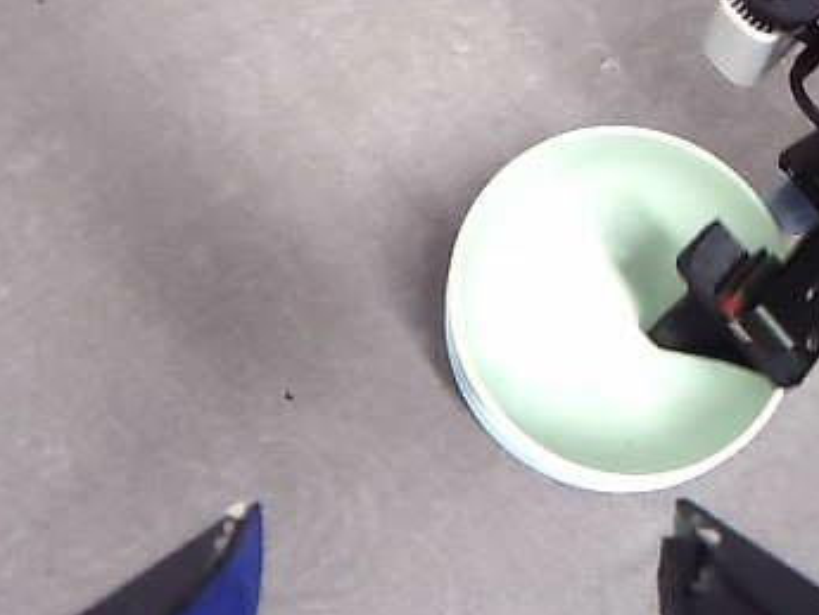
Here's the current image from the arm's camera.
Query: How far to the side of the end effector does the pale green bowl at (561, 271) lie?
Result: That's 0.041 m to the right.
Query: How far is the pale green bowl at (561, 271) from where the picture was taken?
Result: The pale green bowl at (561, 271) sits about 0.467 m away.
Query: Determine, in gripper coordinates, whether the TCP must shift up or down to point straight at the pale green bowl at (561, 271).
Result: In the gripper's own frame, the vertical direction toward the pale green bowl at (561, 271) is down.
